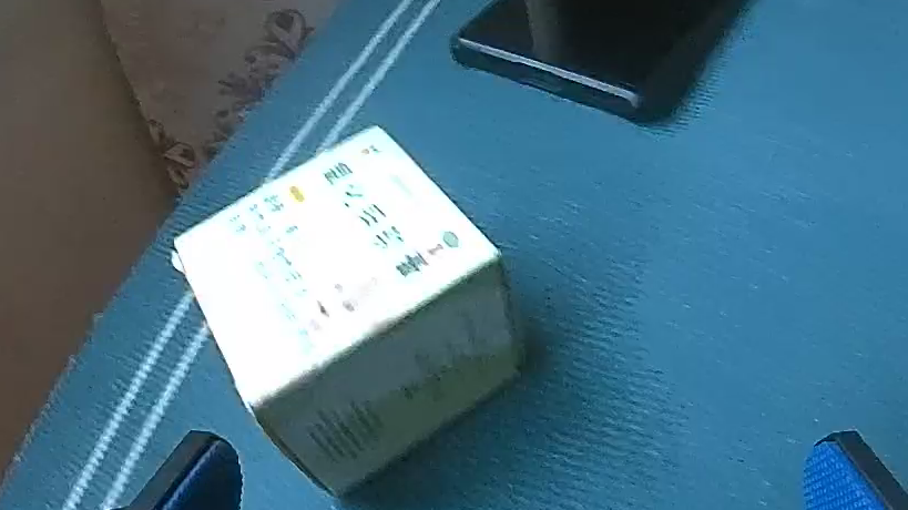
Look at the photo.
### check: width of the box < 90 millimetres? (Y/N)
Y

